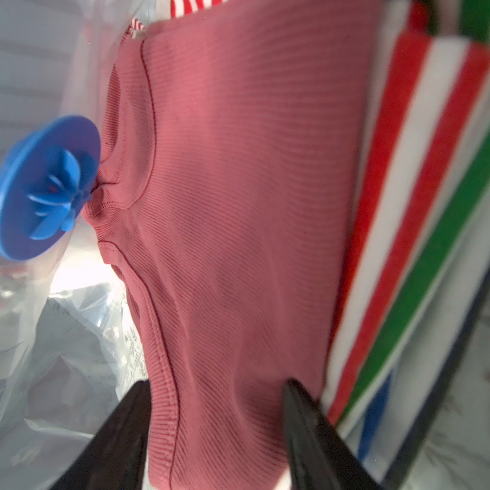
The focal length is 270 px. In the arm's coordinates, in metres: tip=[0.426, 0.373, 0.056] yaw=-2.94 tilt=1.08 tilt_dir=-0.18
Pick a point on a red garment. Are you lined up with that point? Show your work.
Red garment: at (216, 211)
Spot straight below the gripper: (254, 384)
Offset right in the image ~ -0.021 m
Offset up in the image ~ 0.059 m
Image right, in the arm's axes = (cos(yaw), sin(yaw)) = (cos(-2.94), sin(-2.94)) = (-0.980, -0.200)
Image up, in the arm's axes = (-sin(yaw), cos(yaw)) = (0.200, -0.980)
Move = offset right * image right + offset up * image up = -0.021 * (-0.980, -0.200) + 0.059 * (0.200, -0.980) = (0.032, -0.054) m
New position = tip + move = (0.426, 0.373) + (0.032, -0.054) = (0.458, 0.319) m
Distance to move = sqrt(0.032**2 + (-0.054)**2) = 0.063 m
Lined up (within 0.02 m)? 0.063 >= 0.02, so no
